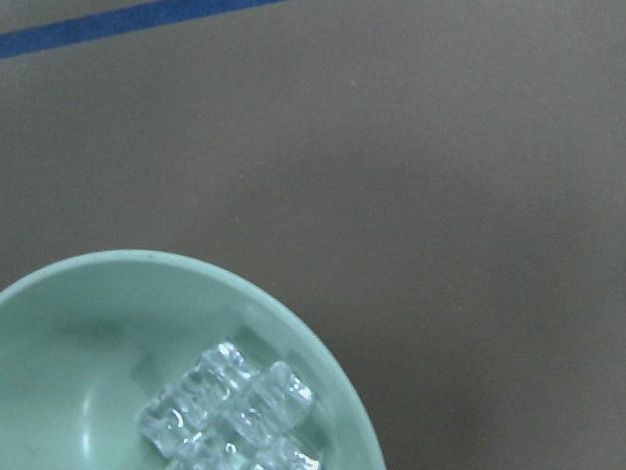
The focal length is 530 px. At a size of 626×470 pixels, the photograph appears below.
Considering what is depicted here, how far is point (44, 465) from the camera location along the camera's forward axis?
7.02 inches

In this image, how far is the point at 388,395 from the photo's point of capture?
0.182 meters

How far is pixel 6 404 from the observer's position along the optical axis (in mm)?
166

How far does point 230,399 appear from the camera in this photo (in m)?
0.175

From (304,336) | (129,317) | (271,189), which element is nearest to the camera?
(304,336)

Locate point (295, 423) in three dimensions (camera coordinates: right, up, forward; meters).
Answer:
(-0.006, -0.060, 0.170)

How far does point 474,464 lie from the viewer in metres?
0.177

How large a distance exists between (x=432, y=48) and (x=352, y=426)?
12.7cm

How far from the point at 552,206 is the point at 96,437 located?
0.173 meters

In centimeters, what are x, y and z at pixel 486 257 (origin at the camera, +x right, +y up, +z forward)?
(5.8, -0.7, 17.9)

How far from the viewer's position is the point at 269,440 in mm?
172

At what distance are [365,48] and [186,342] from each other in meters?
0.119

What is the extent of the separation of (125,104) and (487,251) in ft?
0.466

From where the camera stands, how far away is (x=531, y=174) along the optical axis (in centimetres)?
17.7

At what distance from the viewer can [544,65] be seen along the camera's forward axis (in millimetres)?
178

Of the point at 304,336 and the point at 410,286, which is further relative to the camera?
the point at 410,286

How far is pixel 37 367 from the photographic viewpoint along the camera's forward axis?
0.169m

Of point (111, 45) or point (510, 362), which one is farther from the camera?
point (111, 45)

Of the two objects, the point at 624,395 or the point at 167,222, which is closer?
the point at 624,395

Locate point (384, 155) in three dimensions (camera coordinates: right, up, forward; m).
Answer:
(0.025, 0.027, 0.185)

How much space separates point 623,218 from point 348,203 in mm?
88

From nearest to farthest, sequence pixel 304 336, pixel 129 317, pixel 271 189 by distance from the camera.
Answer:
1. pixel 304 336
2. pixel 129 317
3. pixel 271 189

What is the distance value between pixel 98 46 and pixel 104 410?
13.5 centimetres
